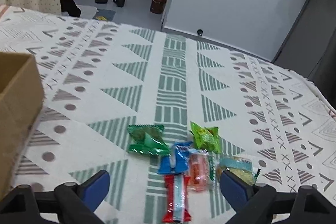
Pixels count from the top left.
[request] the orange translucent pack near (198, 170) broader than 70 millimetres
[reply] Nope.
[request] What's the straight distance from the orange translucent pack near (198, 170) over to the dark green crinkled pouch near (147, 139), in millimetres?
[reply] About 78 millimetres.
[request] Camera-wise, the patterned cloth near (110, 80) or the orange translucent pack near (198, 170), which is closer?
[reply] The orange translucent pack.
[request] How far is it from the patterned cloth near (110, 80) over to the lime green pouch near (206, 138), in millimetres?
[reply] About 204 millimetres.
